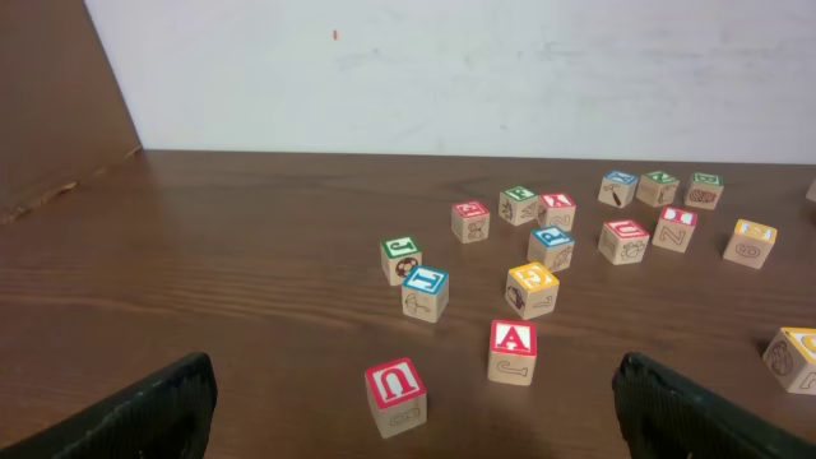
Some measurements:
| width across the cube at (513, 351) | 0.03 m. |
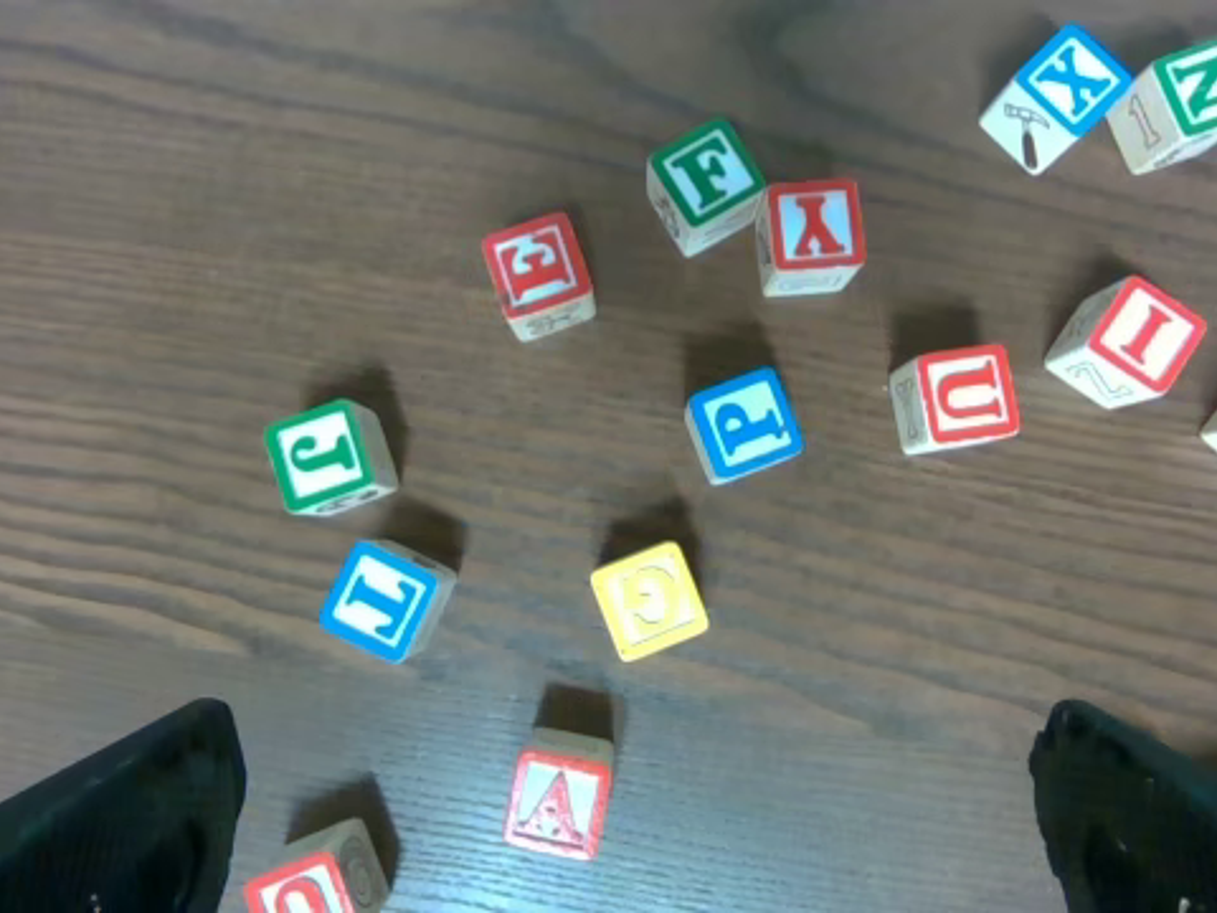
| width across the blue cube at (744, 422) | 0.03 m. |
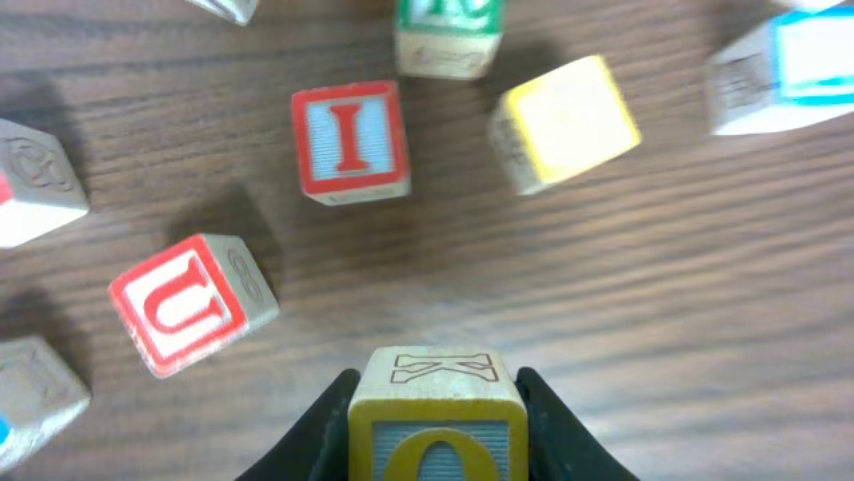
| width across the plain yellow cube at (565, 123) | 0.03 m. |
